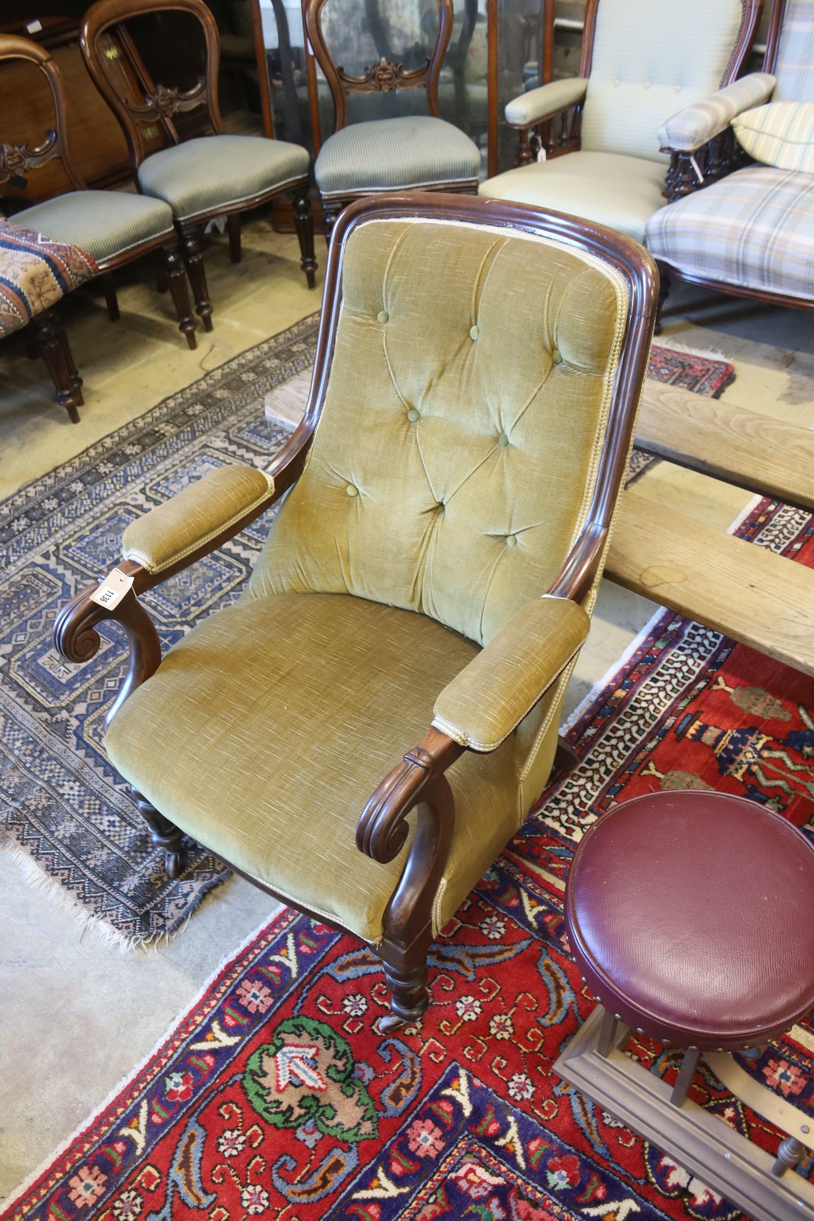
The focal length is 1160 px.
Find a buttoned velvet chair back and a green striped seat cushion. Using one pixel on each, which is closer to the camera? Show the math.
Buttoned velvet chair back: at (452, 424), depth ≈ 166.7 cm
Green striped seat cushion: at (220, 171), depth ≈ 292.5 cm
Depths: 166.7 < 292.5
Closer to the camera: buttoned velvet chair back
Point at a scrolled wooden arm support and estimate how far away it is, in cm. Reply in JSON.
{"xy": [430, 832], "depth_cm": 139.7}
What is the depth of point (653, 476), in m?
2.454
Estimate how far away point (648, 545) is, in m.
1.864
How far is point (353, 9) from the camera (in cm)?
314.0
